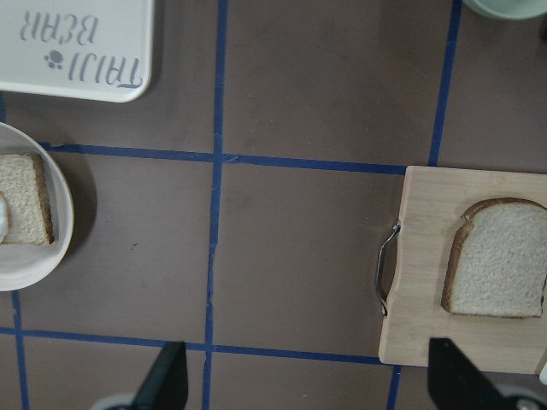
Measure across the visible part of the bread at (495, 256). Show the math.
Actual span ~ 13.5 cm
Edges: (492, 315), (500, 198)
Span in the image = sqrt((500 - 492)**2 + (315 - 198)**2) = 117 px
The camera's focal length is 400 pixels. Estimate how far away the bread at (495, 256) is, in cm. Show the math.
Distance from the camera = focal length * actual span / span in the image = 400 * 13.5 / 117 = 46.2 cm
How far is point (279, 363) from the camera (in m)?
0.50
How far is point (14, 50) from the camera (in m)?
0.42
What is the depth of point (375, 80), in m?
0.42
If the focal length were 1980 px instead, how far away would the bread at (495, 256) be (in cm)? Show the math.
Distance from the camera = focal length * actual span / span in the image = 1980 * 13.5 / 117 = 228.5 cm
